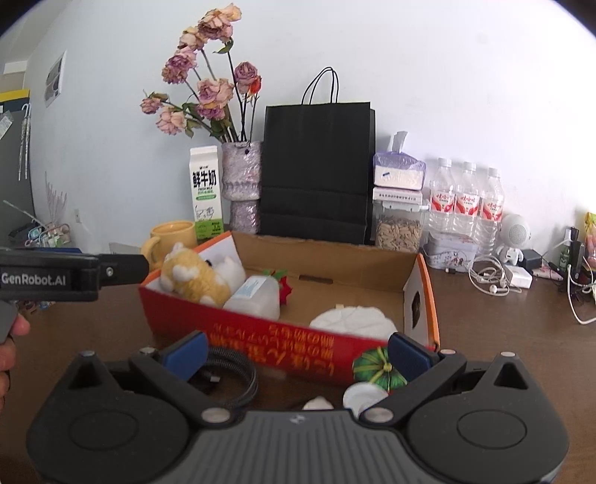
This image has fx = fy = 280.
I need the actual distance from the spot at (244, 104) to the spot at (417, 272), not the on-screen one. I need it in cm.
50.8 centimeters.
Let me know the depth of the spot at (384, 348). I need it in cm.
21.6 centimeters.
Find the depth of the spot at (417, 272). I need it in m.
0.371 meters.
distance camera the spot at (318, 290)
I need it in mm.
440 millimeters.
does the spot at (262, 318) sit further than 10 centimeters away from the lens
Yes.
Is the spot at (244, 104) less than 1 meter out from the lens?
Yes.
